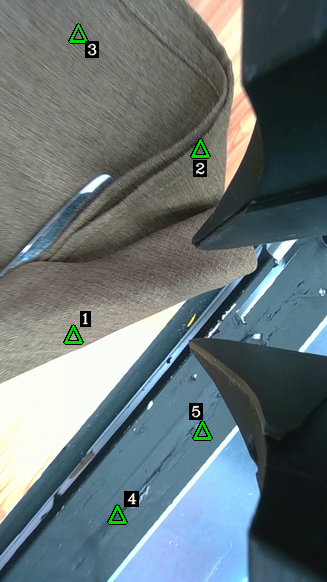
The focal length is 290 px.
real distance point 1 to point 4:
21.7 cm
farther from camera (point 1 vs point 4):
Point 4
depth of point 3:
13.1 cm
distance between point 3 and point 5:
30.3 cm
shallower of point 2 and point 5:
Point 2
